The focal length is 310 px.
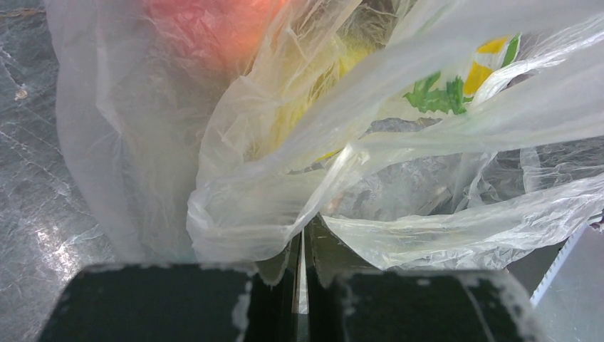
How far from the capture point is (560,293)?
1.095 ft

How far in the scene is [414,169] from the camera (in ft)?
0.78

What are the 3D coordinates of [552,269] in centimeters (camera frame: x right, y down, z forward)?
(26.3, 10.4, 32.8)

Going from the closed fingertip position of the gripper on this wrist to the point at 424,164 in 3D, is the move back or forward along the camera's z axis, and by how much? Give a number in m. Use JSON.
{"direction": "forward", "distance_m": 0.093}

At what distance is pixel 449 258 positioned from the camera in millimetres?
196

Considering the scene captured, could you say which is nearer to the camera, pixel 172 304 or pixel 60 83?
pixel 172 304

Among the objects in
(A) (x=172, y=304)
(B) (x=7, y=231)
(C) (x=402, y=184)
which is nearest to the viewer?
(A) (x=172, y=304)

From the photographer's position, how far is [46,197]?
129 millimetres

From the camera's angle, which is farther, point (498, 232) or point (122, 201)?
point (498, 232)

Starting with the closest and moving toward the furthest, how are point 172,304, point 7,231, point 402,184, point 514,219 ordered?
1. point 172,304
2. point 7,231
3. point 514,219
4. point 402,184

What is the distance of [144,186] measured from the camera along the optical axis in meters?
0.15

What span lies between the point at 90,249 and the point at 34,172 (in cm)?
3.9

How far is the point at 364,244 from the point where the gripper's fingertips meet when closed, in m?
0.06

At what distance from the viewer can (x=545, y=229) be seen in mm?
188

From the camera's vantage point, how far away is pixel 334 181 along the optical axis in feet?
0.45

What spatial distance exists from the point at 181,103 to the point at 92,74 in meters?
0.04

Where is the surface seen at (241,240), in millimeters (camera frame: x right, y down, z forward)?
(-29, 30, 135)

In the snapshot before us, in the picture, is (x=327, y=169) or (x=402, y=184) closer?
(x=327, y=169)

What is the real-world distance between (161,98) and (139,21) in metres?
0.04

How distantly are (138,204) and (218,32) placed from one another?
9.8 cm

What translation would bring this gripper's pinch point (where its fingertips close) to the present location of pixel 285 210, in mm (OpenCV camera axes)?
(-7, -2, -18)

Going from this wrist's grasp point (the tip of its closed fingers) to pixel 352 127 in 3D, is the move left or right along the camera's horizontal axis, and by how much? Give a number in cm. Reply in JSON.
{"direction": "right", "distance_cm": 2.2}

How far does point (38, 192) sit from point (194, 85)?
82 millimetres

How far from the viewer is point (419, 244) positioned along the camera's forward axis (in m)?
0.19

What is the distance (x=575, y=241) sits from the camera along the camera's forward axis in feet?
1.19

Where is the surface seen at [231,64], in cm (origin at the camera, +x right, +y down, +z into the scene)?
(-4.1, -5.9, 16.8)

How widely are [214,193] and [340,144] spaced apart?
6.1 cm
